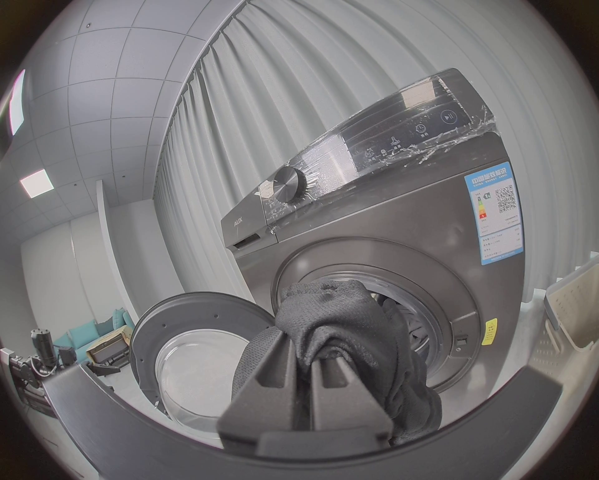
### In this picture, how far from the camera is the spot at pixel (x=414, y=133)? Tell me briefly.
137mm or so.

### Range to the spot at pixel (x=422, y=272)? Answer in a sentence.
It's roughly 187mm from the lens.

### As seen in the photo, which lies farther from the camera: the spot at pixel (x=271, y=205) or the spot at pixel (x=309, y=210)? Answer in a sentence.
The farther one is the spot at pixel (x=271, y=205).

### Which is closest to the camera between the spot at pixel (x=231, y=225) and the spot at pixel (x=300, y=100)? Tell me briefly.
the spot at pixel (x=231, y=225)

